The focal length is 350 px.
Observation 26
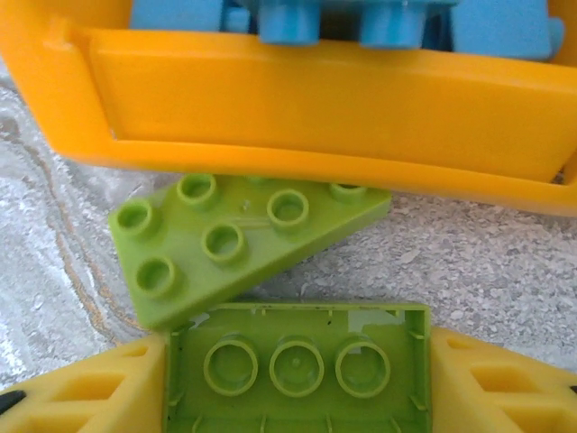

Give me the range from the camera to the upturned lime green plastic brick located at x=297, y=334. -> Depth: 3.5 inches.
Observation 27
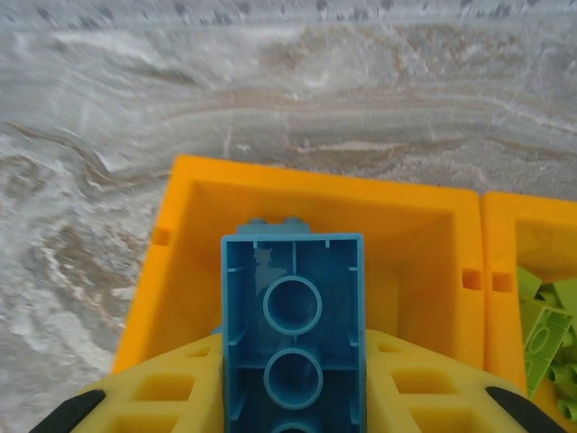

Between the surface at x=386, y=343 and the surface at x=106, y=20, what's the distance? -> The distance is about 12.8 inches.
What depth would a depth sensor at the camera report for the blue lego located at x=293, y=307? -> Approximately 3.3 inches.
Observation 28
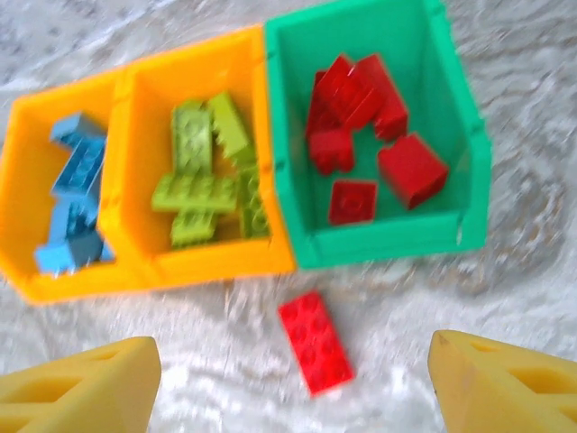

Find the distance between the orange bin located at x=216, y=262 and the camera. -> Looks like 9.9 inches.
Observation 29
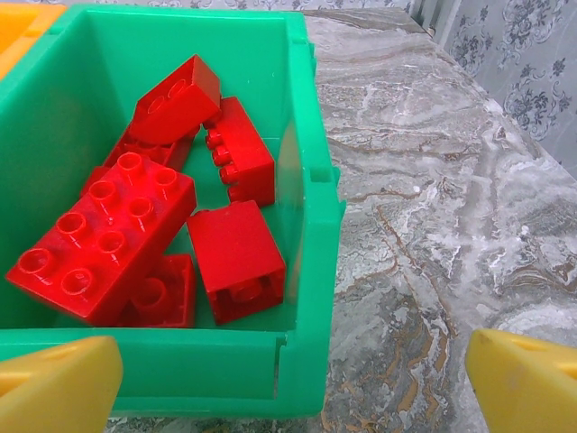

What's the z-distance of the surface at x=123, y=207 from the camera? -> Close to 5.2 inches.
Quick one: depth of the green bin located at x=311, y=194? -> Estimated at 4.1 inches.
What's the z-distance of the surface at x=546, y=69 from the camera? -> Maybe 12.4 inches.
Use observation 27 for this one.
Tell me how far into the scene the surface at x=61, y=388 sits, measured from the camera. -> I'd estimate 7.3 inches.
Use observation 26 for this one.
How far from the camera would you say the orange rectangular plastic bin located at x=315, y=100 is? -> Depth: 2.5 inches.
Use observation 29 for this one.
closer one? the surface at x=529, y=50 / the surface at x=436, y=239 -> The nearer one is the surface at x=436, y=239.
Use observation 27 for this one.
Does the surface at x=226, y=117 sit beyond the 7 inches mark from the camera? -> Yep
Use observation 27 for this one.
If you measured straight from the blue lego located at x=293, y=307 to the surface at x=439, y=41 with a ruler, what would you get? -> Best guess: 10.2 inches.
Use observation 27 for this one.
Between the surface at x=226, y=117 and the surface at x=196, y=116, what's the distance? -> Best guess: 0.9 inches.
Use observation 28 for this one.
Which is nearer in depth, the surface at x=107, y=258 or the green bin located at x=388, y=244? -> The green bin located at x=388, y=244, I think.
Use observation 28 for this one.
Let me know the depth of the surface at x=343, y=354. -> 9.3 inches, roughly.
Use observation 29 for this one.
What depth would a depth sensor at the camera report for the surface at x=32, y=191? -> Close to 5.2 inches.
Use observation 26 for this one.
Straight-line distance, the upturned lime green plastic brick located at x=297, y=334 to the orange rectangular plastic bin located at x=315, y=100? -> About 2.3 inches, straight-line.
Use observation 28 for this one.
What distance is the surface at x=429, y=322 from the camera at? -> The camera is 9.5 inches from the surface at x=429, y=322.
